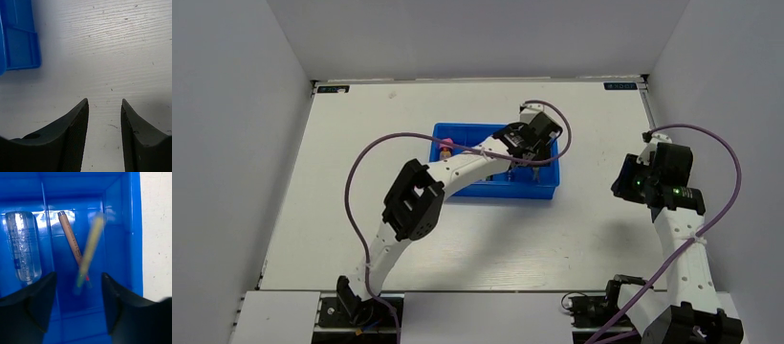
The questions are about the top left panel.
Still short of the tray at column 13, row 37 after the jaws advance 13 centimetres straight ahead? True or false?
false

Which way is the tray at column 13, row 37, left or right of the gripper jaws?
left

